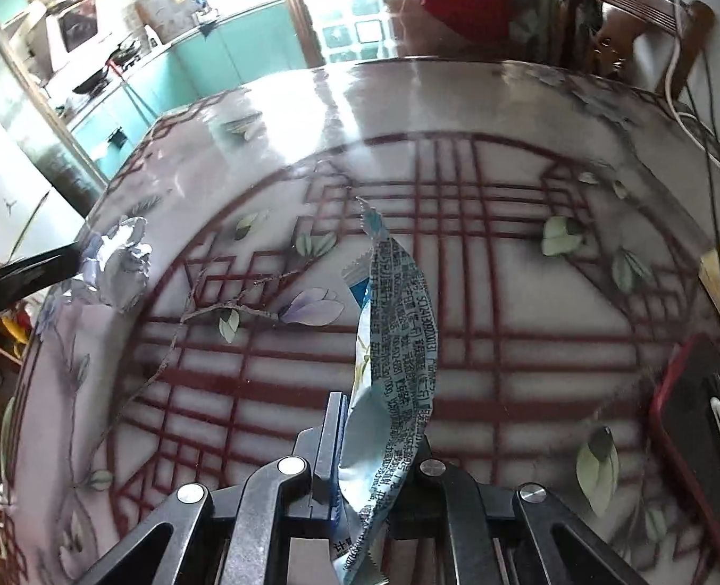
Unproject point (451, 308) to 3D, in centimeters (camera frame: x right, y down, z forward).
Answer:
(4.6, 0.8, 16.2)

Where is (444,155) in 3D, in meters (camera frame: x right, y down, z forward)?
(0.063, -0.103, 0.226)

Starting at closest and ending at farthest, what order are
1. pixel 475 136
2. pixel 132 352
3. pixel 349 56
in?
pixel 132 352
pixel 475 136
pixel 349 56

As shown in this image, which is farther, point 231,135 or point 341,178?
point 231,135

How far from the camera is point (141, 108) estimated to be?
1.47 metres

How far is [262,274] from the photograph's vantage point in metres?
0.20

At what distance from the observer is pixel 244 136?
306 millimetres

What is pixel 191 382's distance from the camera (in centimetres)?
16.9

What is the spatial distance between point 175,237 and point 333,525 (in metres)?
0.25

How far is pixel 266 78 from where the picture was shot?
1.308 ft

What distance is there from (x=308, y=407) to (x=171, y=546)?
11.0cm

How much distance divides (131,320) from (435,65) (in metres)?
0.42

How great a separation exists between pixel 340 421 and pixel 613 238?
19.9cm

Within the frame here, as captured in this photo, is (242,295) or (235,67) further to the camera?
(235,67)

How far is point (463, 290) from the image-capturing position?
0.546ft

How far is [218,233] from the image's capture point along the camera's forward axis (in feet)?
0.75

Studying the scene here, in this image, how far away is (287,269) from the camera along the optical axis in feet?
0.64

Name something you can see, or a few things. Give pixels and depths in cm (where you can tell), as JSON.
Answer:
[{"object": "patterned table", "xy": [489, 289], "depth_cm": 16.4}, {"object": "red case", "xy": [707, 438]}]
